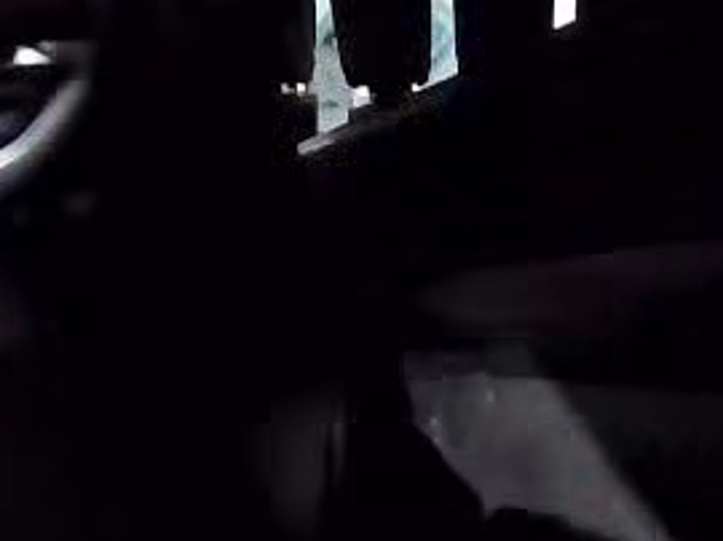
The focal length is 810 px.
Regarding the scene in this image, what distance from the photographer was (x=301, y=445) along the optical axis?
0.073 m

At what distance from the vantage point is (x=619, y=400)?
76mm

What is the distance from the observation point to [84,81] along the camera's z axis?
0.051 meters

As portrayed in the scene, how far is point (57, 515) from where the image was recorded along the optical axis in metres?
0.064

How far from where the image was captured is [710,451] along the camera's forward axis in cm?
7.1

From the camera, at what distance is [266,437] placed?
2.77 inches

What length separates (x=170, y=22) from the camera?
56 millimetres

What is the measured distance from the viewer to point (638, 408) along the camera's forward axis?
75 mm

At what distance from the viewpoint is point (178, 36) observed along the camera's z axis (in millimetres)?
57
